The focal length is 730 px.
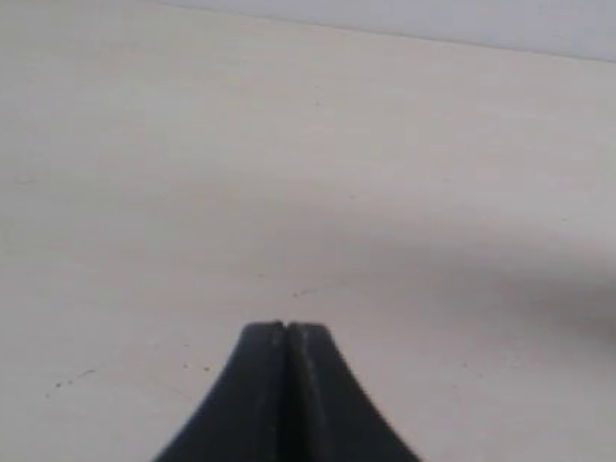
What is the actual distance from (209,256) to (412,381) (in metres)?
0.123

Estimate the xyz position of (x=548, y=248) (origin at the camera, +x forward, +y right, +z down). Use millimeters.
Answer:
(425, 138, 9)

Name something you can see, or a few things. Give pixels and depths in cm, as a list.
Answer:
- pale worktop (111, 157): 44.4 cm

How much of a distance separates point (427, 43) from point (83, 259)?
372 millimetres

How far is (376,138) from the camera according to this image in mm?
496

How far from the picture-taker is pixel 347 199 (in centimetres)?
43.9

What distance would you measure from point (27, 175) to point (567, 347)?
0.309m

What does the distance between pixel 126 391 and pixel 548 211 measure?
27.5cm

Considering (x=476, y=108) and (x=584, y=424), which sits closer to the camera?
(x=584, y=424)

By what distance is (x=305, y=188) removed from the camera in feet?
1.450

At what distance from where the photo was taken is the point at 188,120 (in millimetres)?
486

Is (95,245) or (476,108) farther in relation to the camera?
(476,108)

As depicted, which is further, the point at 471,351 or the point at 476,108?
the point at 476,108

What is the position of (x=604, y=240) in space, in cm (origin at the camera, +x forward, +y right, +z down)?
(43.7, 17.4, 0.5)

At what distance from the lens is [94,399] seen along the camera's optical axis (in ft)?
1.029

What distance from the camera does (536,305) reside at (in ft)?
1.272

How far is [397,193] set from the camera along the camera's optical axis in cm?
45.0

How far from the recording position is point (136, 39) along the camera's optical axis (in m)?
0.567
